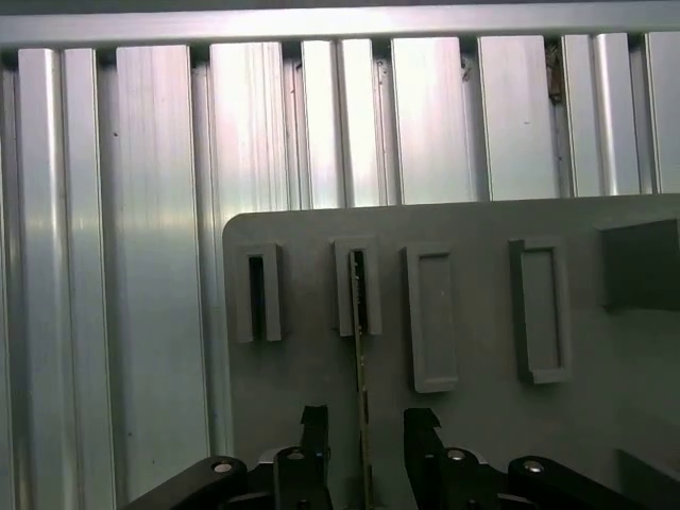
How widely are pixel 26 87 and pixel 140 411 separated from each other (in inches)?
5.73

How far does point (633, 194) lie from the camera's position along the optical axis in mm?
184

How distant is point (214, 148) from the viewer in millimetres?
181

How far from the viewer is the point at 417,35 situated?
0.188 meters

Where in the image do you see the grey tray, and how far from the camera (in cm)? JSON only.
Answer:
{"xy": [277, 404], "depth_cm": 17.0}

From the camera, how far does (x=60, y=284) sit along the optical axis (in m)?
0.175

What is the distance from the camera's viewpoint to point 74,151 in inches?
6.98

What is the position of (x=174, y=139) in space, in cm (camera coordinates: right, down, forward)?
(-7.0, -5.2, 18.0)

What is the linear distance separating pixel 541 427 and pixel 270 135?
0.170 m

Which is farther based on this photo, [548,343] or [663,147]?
[663,147]

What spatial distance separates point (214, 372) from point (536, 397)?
136 millimetres

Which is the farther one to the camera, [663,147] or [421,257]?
[663,147]

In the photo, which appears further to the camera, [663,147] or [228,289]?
[663,147]

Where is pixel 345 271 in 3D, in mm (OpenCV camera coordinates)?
(3, 4, 159)

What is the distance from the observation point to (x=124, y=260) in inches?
6.96

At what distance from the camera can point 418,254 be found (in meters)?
0.165

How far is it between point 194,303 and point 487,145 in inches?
5.70

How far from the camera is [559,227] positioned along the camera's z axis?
179 millimetres

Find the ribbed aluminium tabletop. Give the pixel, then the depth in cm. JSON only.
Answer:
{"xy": [160, 213], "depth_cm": 17.8}
